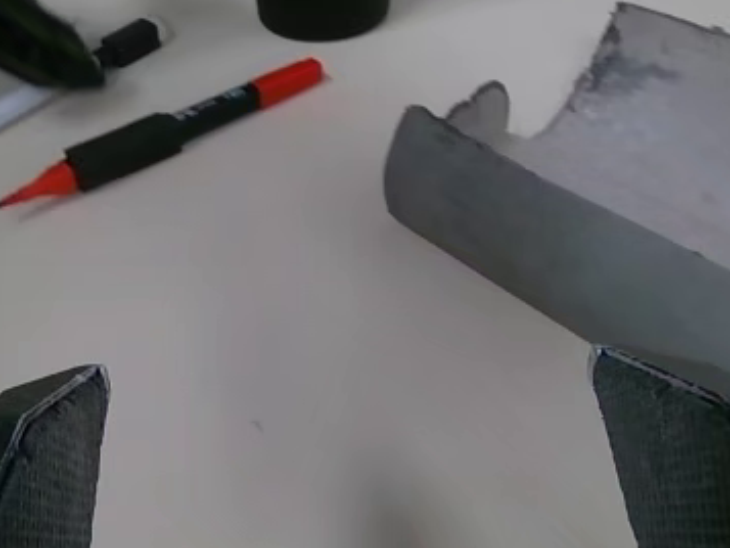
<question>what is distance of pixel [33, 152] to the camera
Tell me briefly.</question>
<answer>Roughly 29.4 cm.</answer>
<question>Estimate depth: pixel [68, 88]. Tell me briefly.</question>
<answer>It's about 32.1 cm away.</answer>
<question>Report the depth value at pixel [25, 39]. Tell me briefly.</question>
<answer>About 29.7 cm.</answer>
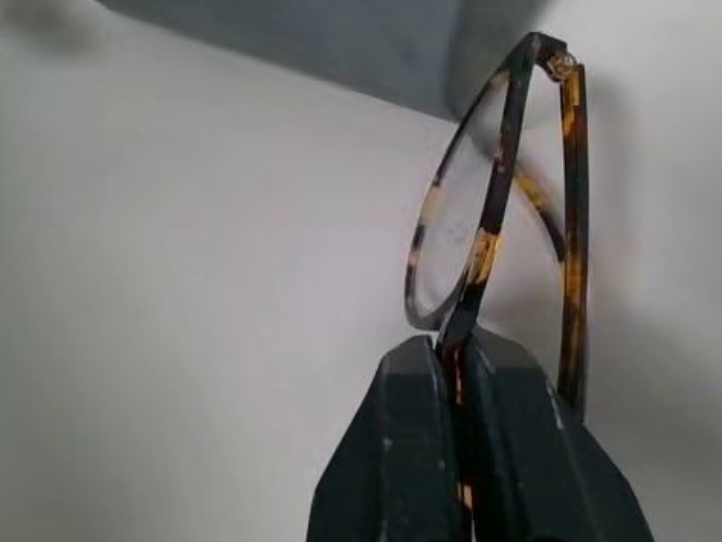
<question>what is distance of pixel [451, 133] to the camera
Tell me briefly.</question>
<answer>Roughly 14.8 cm.</answer>
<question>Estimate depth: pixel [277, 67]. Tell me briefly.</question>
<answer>It's about 17.9 cm away.</answer>
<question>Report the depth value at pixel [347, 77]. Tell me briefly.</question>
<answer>About 16.7 cm.</answer>
